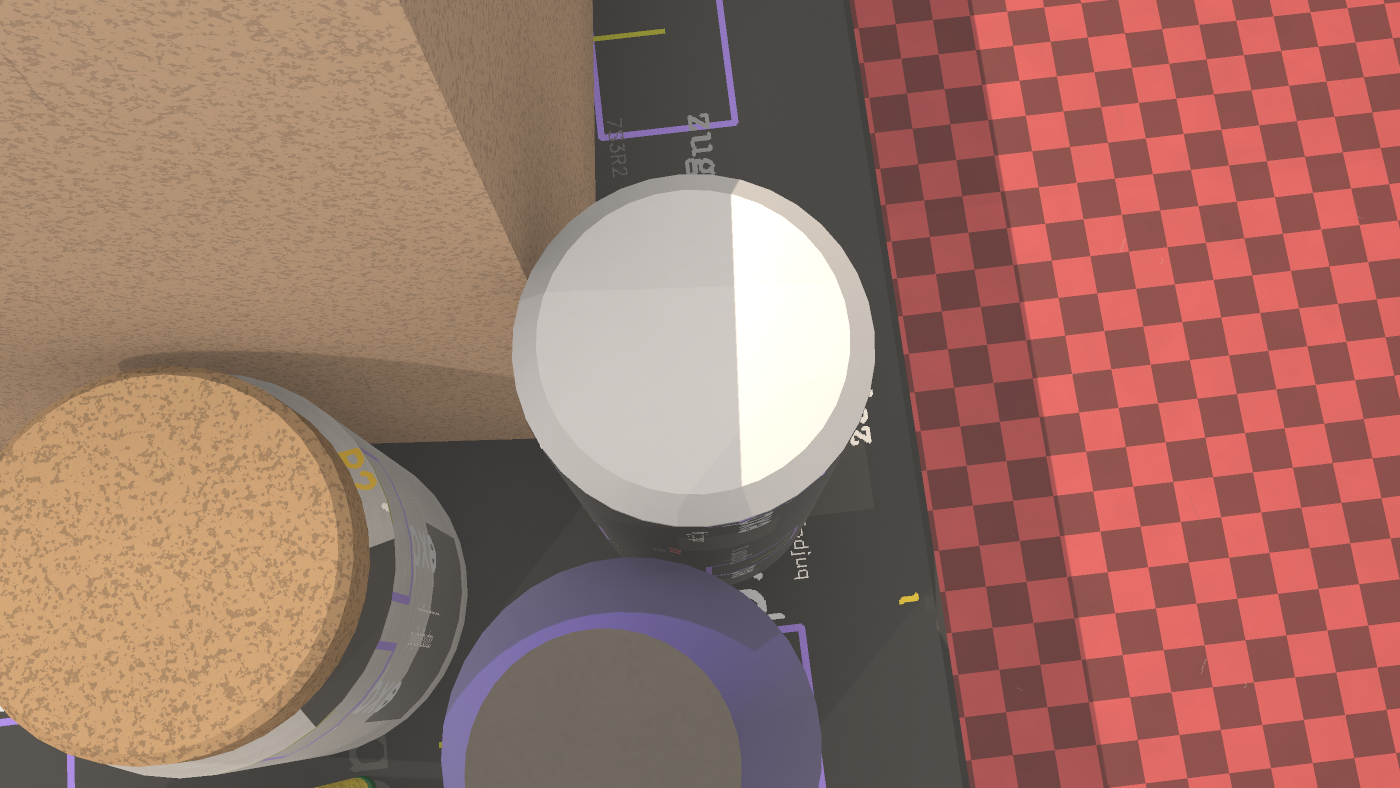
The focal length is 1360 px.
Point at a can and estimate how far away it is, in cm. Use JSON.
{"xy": [695, 368], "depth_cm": 19.4}
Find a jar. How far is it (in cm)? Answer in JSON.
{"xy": [215, 577], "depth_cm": 22.4}
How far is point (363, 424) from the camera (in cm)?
30.5
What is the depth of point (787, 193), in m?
0.341
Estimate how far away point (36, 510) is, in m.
0.226
